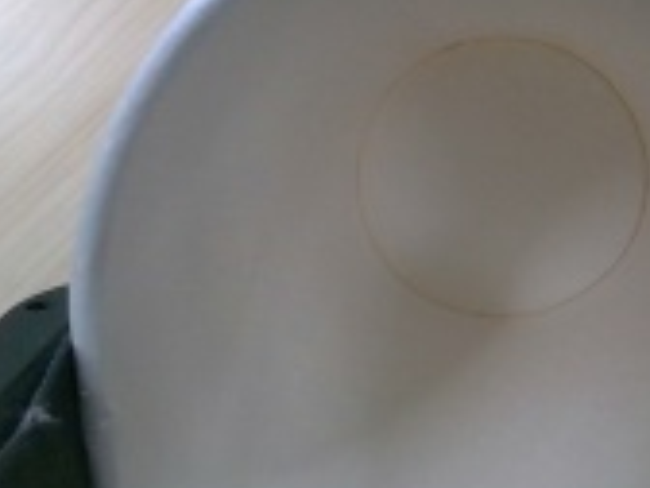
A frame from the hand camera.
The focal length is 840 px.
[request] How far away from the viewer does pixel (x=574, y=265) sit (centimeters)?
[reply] 12.6 cm
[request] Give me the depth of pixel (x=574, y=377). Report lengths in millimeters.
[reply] 114 mm
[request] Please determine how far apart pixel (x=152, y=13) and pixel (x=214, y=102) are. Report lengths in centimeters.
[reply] 28.1 cm
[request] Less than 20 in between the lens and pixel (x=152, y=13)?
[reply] yep
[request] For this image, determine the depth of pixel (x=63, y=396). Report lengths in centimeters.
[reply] 7.7 cm
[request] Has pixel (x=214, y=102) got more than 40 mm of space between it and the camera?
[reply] yep
